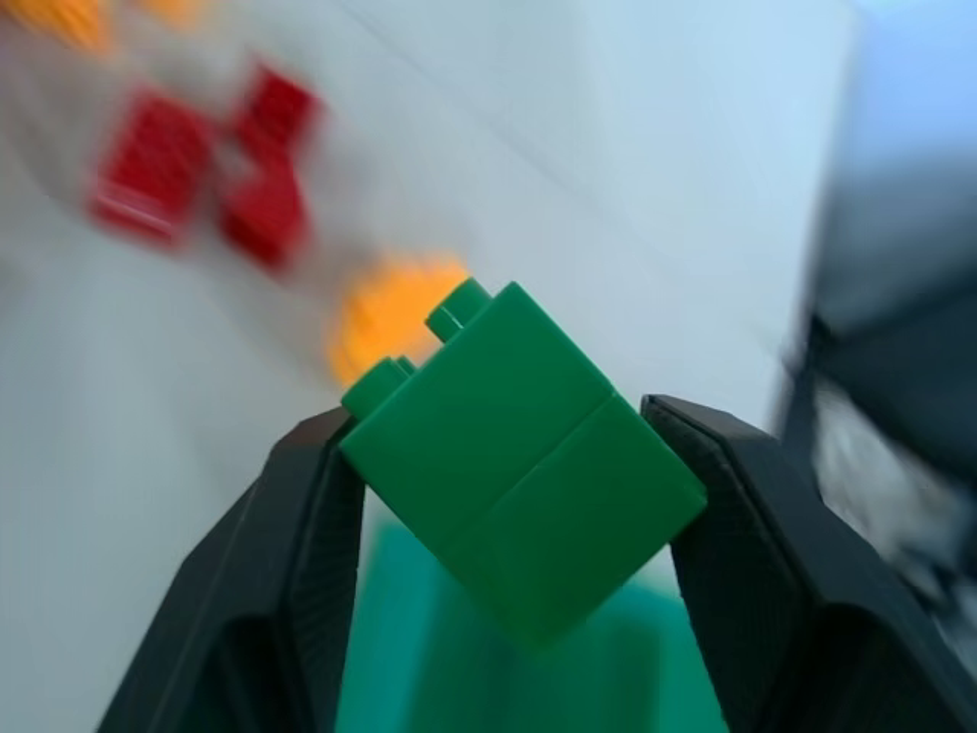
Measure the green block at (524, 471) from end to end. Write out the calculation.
True size ≈ 3.9 cm
Edges: (425, 365), (625, 579)
Size in the image = sqrt((625 - 425)^2 + (579 - 365)^2) = 293 px
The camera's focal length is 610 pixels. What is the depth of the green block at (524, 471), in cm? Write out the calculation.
Depth = focal length * true size / size in the image = 610 * 3.9 / 293 = 8.1 cm
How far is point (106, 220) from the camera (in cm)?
22.6
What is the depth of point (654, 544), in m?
0.080
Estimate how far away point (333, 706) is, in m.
0.073
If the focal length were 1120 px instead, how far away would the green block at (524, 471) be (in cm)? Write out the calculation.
Depth = focal length * true size / size in the image = 1120 * 3.9 / 293 = 14.9 cm
